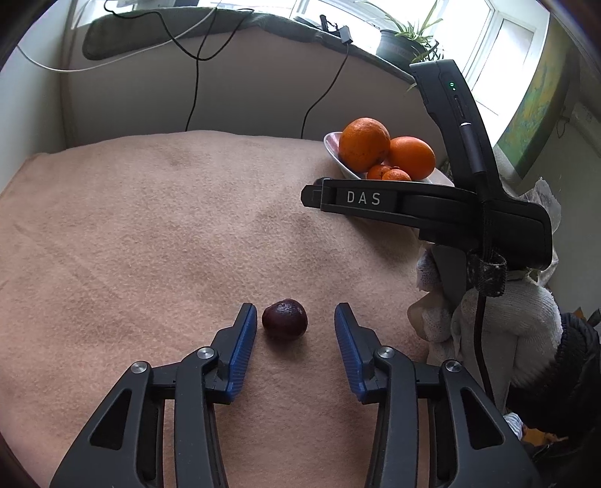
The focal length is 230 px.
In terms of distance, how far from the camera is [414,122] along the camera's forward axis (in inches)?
21.80

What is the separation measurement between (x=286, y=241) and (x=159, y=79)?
0.361 metres

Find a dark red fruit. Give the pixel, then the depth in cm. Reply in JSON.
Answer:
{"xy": [284, 319], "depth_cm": 11.5}

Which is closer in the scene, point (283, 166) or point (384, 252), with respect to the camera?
point (384, 252)

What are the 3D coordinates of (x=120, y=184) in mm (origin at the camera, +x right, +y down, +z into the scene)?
(-159, -58, 158)

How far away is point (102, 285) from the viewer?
4.11 inches

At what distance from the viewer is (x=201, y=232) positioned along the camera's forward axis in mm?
155

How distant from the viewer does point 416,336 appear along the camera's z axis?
147mm

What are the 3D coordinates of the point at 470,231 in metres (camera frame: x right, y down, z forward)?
(0.071, -0.008, 0.075)

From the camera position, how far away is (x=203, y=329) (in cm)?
11.4

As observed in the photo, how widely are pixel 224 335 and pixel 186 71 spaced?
40.2 centimetres

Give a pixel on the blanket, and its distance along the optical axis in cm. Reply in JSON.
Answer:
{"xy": [150, 225], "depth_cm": 14.5}

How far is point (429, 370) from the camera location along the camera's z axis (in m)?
0.067

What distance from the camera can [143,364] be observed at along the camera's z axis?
66 mm

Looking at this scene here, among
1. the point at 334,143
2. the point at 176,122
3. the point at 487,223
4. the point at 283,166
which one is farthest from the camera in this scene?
the point at 176,122

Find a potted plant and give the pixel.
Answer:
(402,45)

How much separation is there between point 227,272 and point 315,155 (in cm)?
21.8

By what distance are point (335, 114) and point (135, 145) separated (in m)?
0.414

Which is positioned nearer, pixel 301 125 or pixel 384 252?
pixel 384 252

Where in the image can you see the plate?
(338, 150)

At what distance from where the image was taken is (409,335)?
0.481 feet
